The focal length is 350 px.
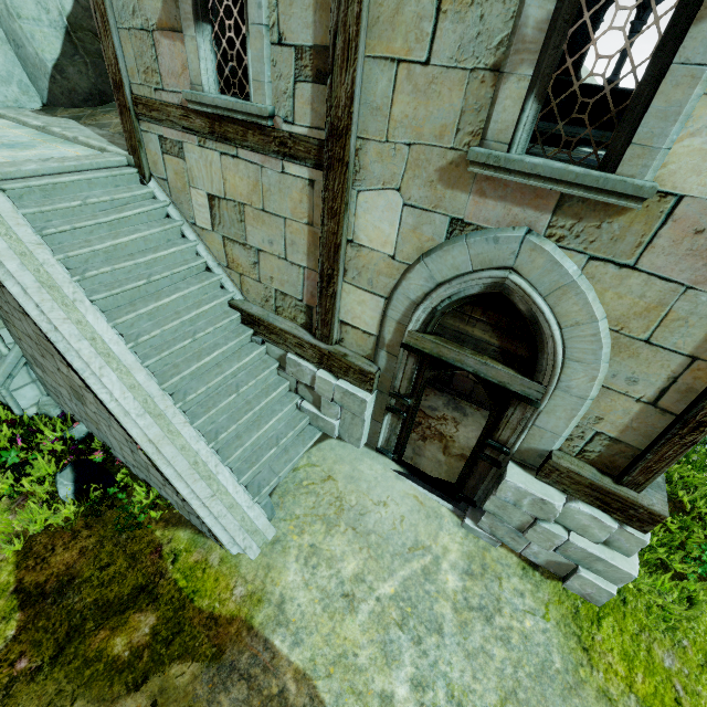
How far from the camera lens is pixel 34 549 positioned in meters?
4.64

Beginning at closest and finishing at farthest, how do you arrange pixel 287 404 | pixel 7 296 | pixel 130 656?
pixel 130 656 → pixel 7 296 → pixel 287 404

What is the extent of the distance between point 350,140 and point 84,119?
749 cm

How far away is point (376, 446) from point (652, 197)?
15.8 feet

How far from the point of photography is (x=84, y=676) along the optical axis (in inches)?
149

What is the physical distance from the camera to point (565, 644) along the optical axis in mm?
4445

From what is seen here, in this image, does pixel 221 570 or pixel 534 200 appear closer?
pixel 534 200

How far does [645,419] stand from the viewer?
3666mm

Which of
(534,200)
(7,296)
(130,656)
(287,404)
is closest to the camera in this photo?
(534,200)

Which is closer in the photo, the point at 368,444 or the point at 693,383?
the point at 693,383

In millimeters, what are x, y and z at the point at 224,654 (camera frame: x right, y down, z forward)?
(-1469, 3436, 4035)

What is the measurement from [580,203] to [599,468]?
3.06m

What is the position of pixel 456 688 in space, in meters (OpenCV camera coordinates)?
(1.17, 3.81, 4.02)

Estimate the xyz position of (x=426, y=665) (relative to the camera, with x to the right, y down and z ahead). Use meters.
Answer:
(0.86, 3.67, 4.15)

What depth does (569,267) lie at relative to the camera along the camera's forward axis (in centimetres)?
333

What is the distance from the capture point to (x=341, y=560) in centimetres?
493

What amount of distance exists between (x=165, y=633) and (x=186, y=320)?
4.08 m

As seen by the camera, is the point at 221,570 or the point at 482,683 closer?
the point at 482,683

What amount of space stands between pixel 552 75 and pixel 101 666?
720 centimetres

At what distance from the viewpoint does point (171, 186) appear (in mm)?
5852

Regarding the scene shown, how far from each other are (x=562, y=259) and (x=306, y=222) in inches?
122

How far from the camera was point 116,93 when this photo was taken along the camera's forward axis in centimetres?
534

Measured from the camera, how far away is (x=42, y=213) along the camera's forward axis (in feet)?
16.1
